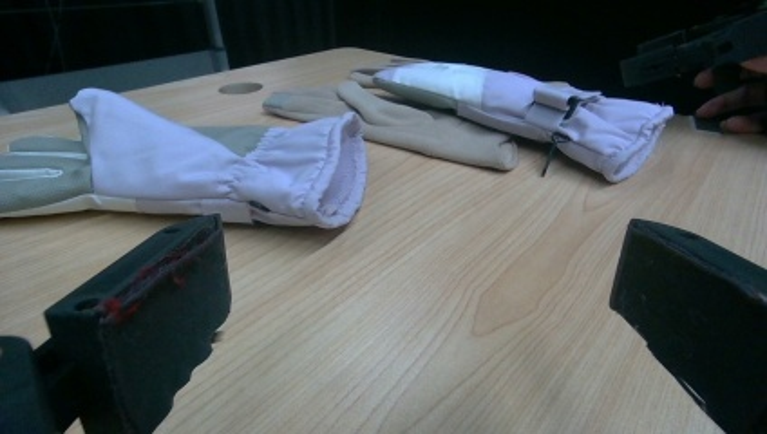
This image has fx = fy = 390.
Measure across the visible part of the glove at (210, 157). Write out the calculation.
True size ≈ 21.9 cm
Edges: (10, 151), (366, 163)
Size in pixels = √((366 - 10)² + (163 - 151)²) = 356 px
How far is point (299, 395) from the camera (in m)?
0.140
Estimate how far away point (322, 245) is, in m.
0.212
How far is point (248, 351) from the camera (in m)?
0.156
